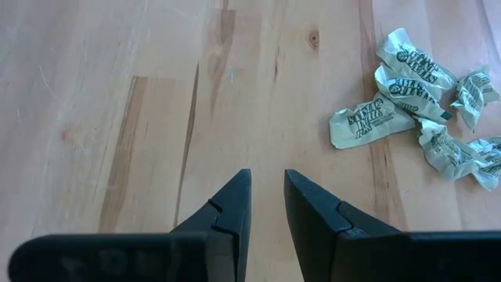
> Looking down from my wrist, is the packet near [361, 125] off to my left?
no
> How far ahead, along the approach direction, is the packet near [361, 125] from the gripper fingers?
2.5 in
